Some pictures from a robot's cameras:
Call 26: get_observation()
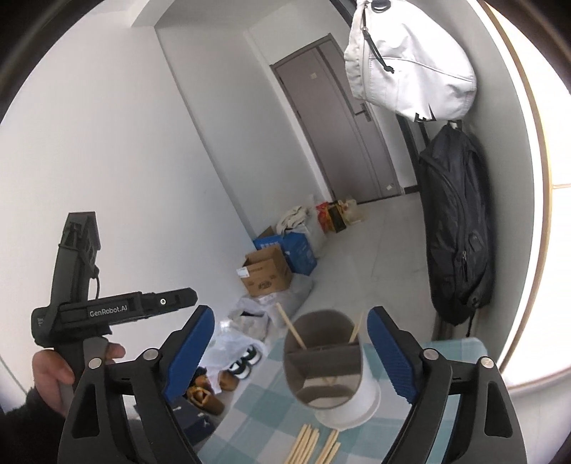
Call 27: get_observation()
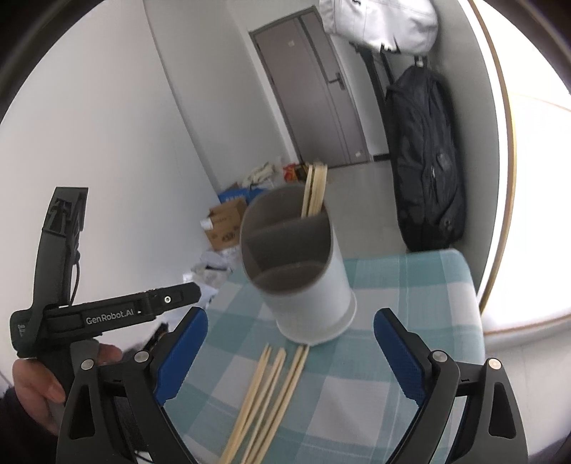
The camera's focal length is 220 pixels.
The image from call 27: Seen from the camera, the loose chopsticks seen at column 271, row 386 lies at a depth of twenty-three centimetres.
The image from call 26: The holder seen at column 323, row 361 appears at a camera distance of twenty-seven centimetres.
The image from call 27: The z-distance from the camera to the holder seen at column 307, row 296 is twenty-one centimetres.
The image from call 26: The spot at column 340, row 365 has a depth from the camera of twenty-six centimetres.
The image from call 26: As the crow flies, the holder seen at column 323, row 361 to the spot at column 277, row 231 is one hundred forty-two centimetres.
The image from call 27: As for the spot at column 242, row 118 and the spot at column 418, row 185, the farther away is the spot at column 242, row 118.
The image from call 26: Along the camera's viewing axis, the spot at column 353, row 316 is one hundred four centimetres out.
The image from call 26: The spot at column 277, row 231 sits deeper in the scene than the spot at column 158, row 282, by seventy-one centimetres.
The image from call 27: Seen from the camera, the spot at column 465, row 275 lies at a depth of twenty-five centimetres.
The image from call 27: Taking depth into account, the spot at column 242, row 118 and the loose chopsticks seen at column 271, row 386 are two hundred two centimetres apart.
